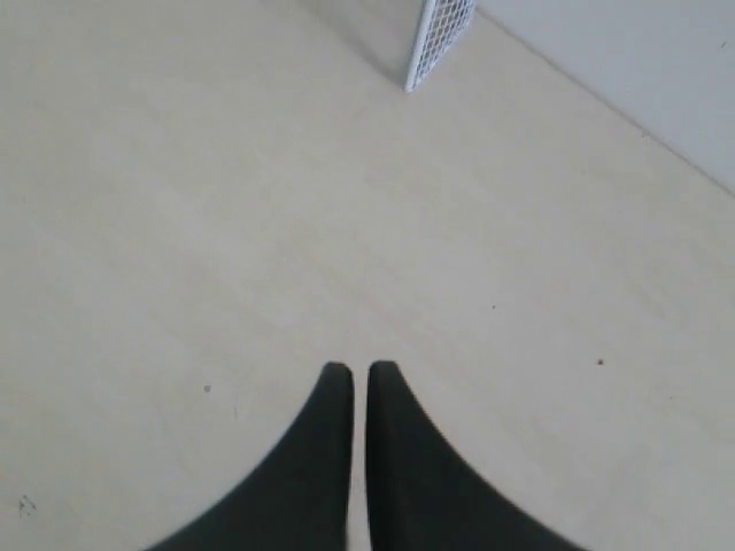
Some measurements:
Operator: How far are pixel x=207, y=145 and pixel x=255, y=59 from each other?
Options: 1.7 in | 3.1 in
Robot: 3.1 in
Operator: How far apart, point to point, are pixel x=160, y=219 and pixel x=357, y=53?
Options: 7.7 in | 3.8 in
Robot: 7.7 in
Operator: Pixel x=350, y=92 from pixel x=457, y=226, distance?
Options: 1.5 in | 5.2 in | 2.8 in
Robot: 5.2 in
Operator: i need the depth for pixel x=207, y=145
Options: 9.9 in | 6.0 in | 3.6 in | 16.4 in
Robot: 16.4 in
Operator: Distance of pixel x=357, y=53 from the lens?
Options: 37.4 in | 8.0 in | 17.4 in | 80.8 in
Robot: 17.4 in
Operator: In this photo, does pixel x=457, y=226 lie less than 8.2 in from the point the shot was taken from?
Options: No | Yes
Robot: No
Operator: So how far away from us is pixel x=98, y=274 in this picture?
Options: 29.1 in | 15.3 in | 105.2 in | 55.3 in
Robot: 15.3 in
